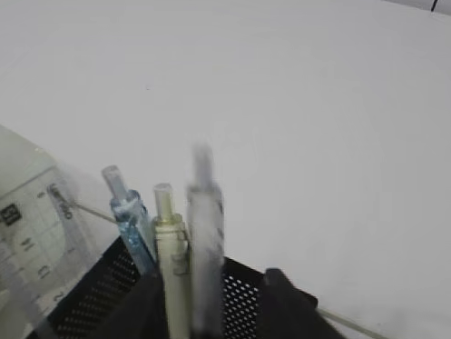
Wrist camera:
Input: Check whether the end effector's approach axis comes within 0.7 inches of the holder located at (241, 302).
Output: Nope
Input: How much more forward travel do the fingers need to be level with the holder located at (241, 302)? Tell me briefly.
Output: Estimated 1.1 inches.
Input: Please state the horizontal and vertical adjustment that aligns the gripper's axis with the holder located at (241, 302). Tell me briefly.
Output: Go 0.5 inches right and 1.1 inches down.
